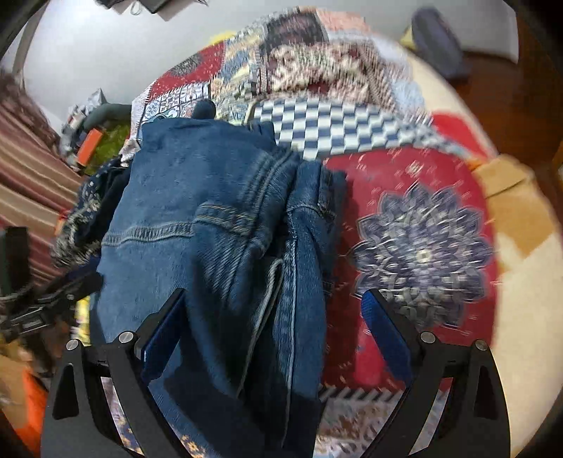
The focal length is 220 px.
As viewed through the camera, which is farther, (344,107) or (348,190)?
(344,107)

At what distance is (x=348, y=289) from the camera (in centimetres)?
14.4

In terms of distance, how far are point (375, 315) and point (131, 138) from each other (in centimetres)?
64.8

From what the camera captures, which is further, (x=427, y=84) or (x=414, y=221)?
(x=427, y=84)

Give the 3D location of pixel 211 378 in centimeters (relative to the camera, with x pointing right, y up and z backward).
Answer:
(-3.2, -7.3, -8.8)

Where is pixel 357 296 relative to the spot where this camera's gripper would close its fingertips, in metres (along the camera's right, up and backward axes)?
(0.057, -0.007, -0.010)

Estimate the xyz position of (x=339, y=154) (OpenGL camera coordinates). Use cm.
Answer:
(6.1, 7.4, -18.7)

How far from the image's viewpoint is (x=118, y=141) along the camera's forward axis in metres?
1.216

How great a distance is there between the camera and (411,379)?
48 millimetres

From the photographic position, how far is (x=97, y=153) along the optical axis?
1.074 meters

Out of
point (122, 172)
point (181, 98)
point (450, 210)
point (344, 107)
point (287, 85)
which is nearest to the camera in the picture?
point (450, 210)

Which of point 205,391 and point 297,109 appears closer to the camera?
point 205,391

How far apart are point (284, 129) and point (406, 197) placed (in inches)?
5.86

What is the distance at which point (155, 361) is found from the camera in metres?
0.063

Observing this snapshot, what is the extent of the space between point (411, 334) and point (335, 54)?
39.9 centimetres

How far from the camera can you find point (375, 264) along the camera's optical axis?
0.467 feet

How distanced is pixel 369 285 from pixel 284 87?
0.323m

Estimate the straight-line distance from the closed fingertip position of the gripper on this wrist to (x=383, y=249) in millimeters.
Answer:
81

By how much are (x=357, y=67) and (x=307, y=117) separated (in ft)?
0.553

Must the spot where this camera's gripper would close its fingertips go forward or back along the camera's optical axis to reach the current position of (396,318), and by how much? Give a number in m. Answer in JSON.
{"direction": "back", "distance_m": 0.053}

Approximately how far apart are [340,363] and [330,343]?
16 millimetres

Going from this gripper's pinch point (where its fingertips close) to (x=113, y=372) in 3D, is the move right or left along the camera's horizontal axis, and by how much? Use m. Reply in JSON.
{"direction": "left", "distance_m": 0.053}

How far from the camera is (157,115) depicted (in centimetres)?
44.5

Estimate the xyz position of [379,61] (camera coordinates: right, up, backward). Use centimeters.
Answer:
(17.1, 28.2, -24.0)

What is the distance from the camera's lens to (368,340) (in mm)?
123

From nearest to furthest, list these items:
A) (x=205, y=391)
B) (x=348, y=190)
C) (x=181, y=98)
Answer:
(x=205, y=391)
(x=348, y=190)
(x=181, y=98)

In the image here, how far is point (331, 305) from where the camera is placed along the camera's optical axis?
0.476 feet
